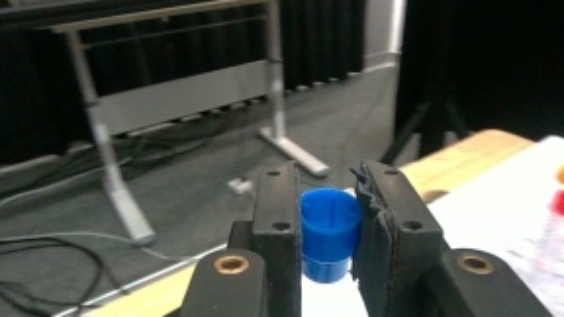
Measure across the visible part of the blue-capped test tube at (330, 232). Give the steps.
Actual span ≈ 2.2 cm
Endpoints: (330, 188), (330, 282)
Apparent span = 282 - 188 = 94 px
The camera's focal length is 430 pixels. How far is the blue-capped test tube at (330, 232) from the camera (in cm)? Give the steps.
Depth = focal length * actual span / apparent span = 430 * 2.2 / 94 = 10.1 cm
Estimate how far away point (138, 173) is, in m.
1.84
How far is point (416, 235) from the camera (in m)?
0.07
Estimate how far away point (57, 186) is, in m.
1.77
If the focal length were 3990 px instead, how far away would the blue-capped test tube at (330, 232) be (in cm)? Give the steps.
Depth = focal length * actual span / apparent span = 3990 * 2.2 / 94 = 93.4 cm
